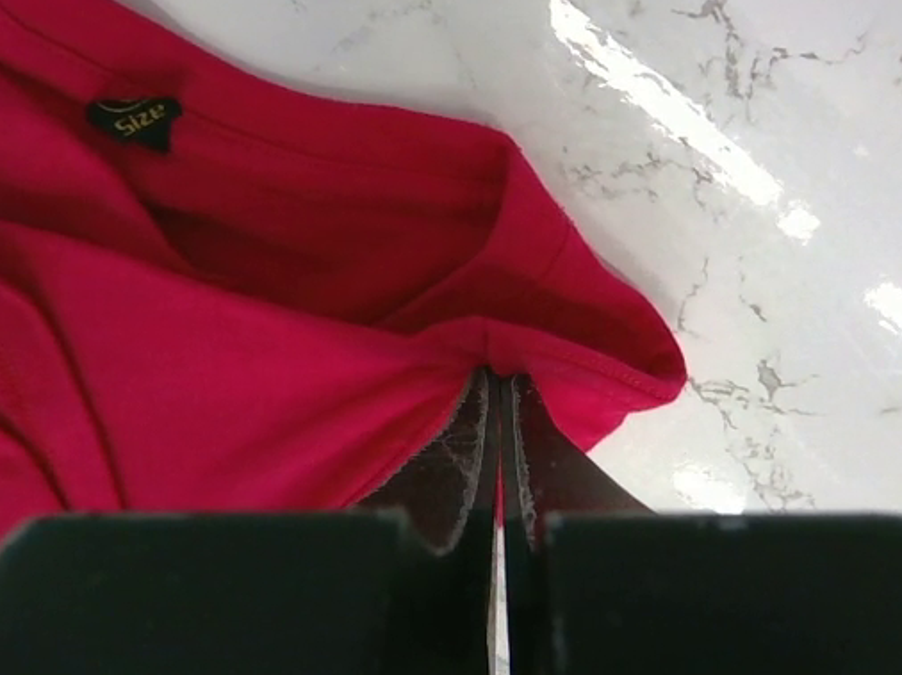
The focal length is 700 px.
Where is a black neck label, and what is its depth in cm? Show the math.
Pixel: (131, 120)
Endpoints: (89, 103), (170, 126)
Size in pixels = √((170 - 89)² + (126 - 103)²) = 84 px
Actual size ≈ 1.7 cm
Depth = focal length × actual size / size in pixels = 700 × 1.7 / 84 = 14.2 cm
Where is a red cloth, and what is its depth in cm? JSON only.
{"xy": [241, 319], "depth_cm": 16.0}
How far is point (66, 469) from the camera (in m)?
0.178
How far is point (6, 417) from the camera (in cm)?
17.3
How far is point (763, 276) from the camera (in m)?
0.177
